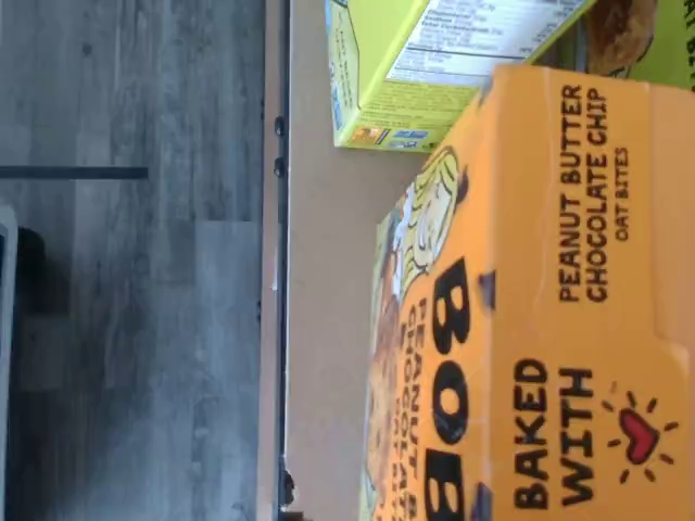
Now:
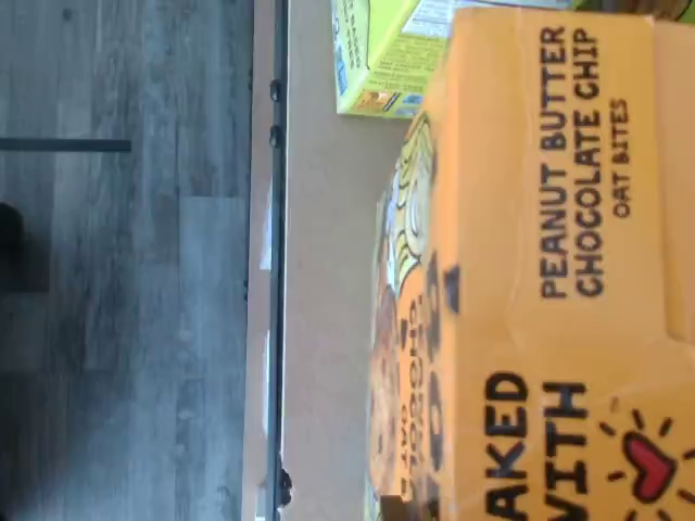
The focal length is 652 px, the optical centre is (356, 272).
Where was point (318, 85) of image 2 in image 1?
[318, 121]
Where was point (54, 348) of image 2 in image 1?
[75, 369]
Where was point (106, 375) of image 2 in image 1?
[125, 394]
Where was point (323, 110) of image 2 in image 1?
[323, 142]
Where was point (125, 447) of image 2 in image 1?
[143, 465]
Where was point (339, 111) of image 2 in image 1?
[336, 144]
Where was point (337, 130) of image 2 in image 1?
[335, 161]
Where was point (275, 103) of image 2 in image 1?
[279, 137]
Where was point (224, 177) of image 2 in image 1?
[237, 201]
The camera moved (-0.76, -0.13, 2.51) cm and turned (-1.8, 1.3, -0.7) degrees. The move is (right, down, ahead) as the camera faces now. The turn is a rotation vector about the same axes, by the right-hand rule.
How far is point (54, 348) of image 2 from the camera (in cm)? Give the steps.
Match in image 1: (75, 369)
Lens distortion: small
Corrected for the turn = (75, 369) rotated by (1.8, -1.3, 0.7) degrees = (57, 345)
Disparity in x = 57 − 54 = 3 px, too small to triangulate
Estimated depth ≈ 90.2 cm
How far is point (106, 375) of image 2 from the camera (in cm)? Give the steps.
Match in image 1: (125, 394)
Lens distortion: small
Corrected for the turn = (125, 394) rotated by (1.8, -1.3, 0.7) degrees = (108, 371)
Disparity in y = 371 − 375 = -4 px, too small to triangulate
Estimated depth ≈ 90.6 cm
